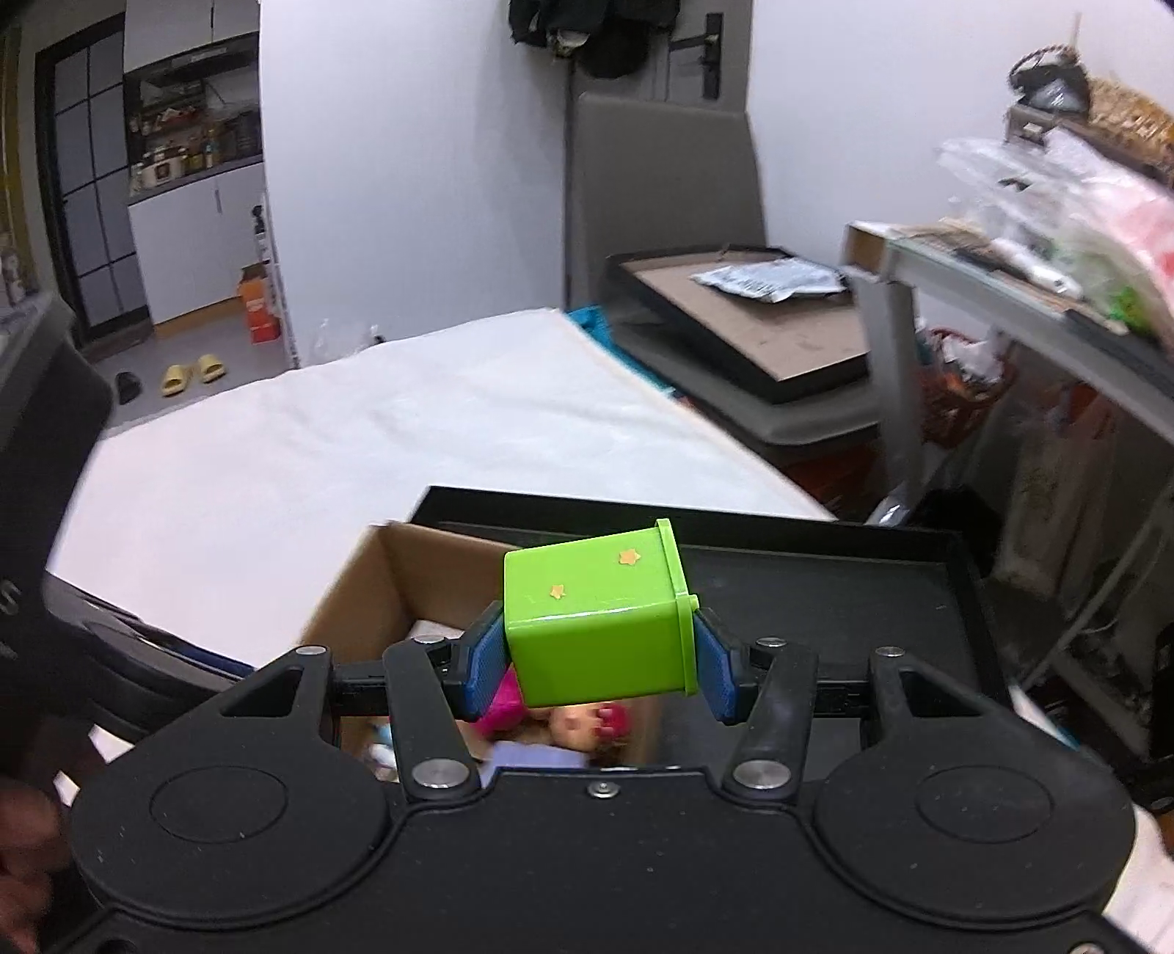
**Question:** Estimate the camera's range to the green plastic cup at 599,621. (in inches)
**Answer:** roughly 4.7 in

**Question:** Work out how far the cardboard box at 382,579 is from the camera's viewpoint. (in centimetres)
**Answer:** roughly 27.6 cm

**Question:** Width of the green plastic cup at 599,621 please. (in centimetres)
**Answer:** roughly 4.4 cm

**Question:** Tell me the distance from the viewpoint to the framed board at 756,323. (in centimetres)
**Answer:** roughly 74.6 cm

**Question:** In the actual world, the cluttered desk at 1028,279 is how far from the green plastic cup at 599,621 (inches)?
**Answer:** roughly 15.5 in

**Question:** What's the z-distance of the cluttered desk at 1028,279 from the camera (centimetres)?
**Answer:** roughly 28.6 cm

